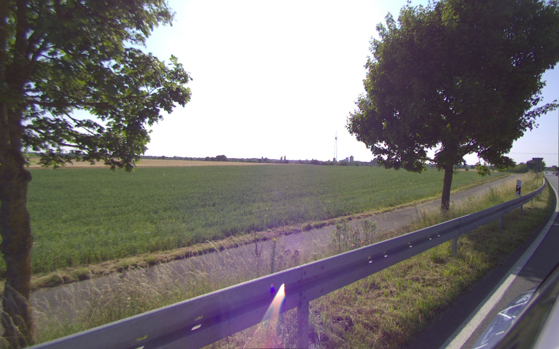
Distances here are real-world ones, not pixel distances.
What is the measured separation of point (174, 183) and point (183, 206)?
60.3 feet

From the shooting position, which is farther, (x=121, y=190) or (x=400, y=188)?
(x=400, y=188)

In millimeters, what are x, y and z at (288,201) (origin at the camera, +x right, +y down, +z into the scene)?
(948, 2120, 20594)

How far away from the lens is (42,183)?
97.3 feet

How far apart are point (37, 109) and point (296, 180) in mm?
37851

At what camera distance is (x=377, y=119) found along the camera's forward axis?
1396 cm

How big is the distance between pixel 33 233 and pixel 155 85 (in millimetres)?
10606

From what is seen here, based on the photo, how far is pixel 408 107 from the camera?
1117 cm

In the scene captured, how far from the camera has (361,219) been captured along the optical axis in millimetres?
16532

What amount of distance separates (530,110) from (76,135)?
15636 mm

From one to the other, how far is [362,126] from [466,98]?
547 cm

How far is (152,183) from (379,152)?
89.4 ft

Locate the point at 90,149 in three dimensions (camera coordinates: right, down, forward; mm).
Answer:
(-2518, -281, 3925)

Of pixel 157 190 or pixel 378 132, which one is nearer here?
pixel 378 132

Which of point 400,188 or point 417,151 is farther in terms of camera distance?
point 400,188

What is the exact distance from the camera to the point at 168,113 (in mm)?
3948

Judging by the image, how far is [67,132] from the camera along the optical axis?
145 inches

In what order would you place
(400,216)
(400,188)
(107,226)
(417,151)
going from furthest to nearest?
(400,188) → (400,216) → (417,151) → (107,226)

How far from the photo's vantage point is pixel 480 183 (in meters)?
43.2

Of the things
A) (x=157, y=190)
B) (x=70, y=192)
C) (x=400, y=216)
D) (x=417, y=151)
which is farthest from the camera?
(x=157, y=190)

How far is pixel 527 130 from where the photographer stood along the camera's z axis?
12.8 metres

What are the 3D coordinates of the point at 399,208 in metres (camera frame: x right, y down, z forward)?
(8.72, 2.53, 20.48)

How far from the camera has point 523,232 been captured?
7064 millimetres
